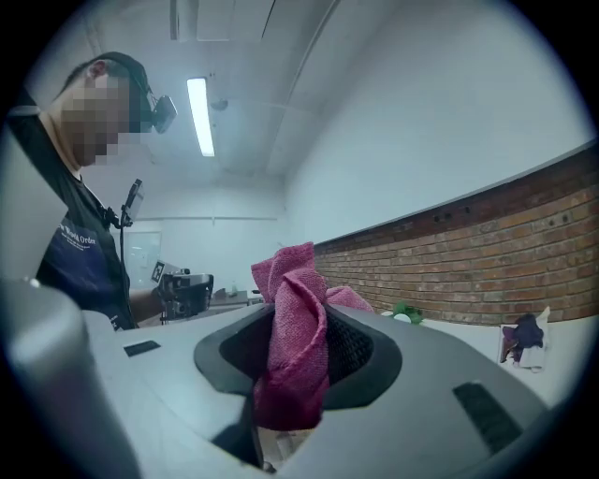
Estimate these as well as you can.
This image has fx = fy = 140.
need distance the point at (353,248) to the pink cloth near (297,337)
Answer:
145 cm.
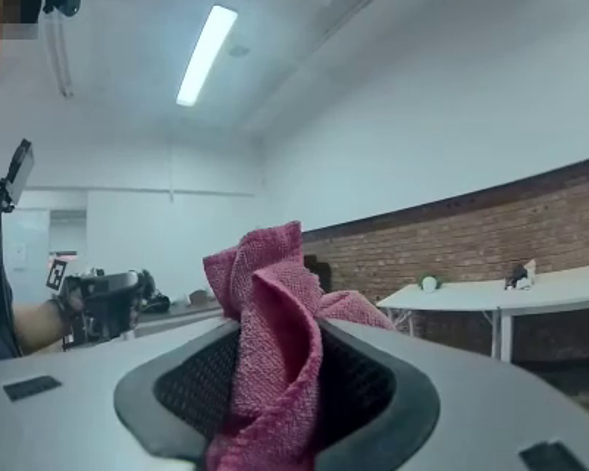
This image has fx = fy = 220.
need distance the cloth near (272,363) to the pot near (429,283)
Answer:
191 cm.
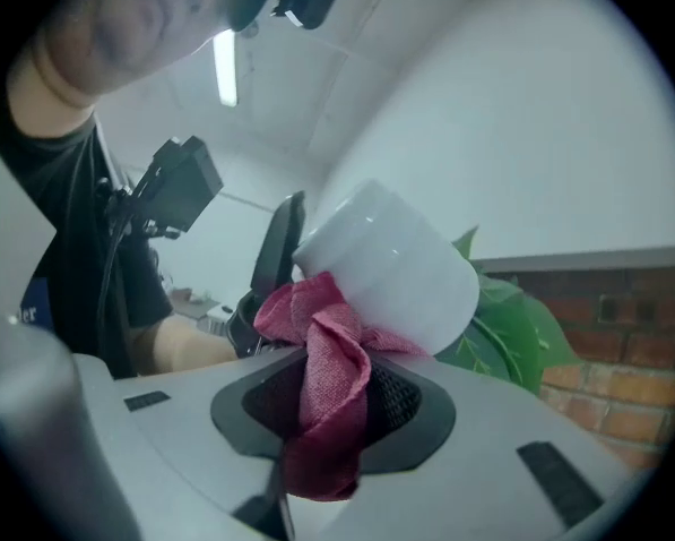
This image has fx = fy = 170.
need distance the point at (241,211) to the pink cloth near (330,397)
Answer:
267 cm.
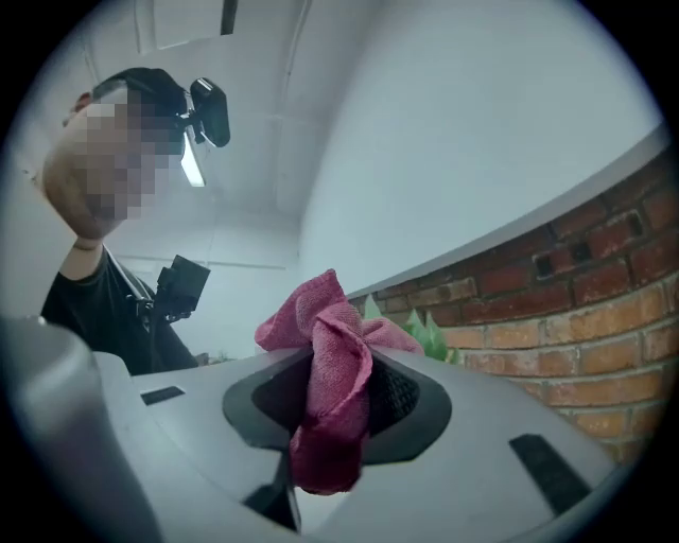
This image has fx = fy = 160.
need distance the point at (395,352) to the cloth near (334,372)
Answer:
4 cm.
